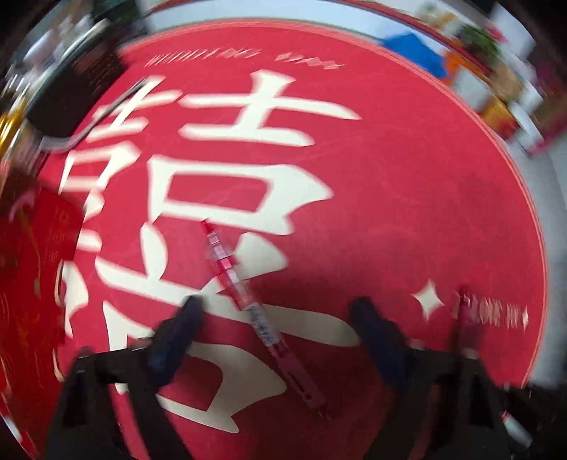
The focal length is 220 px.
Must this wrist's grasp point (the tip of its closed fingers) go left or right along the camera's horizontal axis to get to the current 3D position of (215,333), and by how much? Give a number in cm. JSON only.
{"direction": "left", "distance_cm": 3.8}

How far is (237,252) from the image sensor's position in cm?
13.3

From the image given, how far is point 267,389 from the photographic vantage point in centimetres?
11.4

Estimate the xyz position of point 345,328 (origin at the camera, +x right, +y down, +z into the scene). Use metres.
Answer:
(0.042, 0.054, 0.123)

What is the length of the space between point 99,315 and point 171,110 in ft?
0.630

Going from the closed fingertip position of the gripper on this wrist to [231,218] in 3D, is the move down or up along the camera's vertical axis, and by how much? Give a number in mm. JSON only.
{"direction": "up", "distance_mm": 49}

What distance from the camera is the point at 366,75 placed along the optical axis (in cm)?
17.8

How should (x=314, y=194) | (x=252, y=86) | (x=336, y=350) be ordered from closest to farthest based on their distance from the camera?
(x=336, y=350) < (x=314, y=194) < (x=252, y=86)

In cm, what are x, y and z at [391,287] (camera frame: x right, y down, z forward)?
(7.5, 3.1, 12.9)

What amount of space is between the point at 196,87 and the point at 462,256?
294 millimetres

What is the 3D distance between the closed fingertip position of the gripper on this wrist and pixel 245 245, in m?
0.038

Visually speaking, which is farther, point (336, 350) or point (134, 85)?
point (134, 85)

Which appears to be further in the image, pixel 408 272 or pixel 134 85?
pixel 134 85

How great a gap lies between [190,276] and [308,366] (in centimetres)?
9.3

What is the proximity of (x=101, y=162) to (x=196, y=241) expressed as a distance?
0.472ft

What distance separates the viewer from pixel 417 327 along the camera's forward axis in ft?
0.403

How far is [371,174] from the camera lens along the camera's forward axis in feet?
0.482

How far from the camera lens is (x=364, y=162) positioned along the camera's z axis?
149mm

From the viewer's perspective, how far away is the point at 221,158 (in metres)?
0.148

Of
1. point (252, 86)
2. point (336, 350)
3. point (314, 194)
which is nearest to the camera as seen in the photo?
point (336, 350)

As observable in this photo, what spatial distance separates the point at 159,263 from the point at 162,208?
1.57 inches

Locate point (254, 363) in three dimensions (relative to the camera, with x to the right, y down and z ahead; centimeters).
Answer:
(-1.4, 7.5, 11.8)

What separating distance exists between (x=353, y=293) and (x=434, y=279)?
0.229ft

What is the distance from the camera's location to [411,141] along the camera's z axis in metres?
0.157

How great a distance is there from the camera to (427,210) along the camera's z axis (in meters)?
0.142

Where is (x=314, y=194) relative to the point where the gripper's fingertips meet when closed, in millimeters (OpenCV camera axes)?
(24, -66, 12)

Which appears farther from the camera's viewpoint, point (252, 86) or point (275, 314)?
point (252, 86)
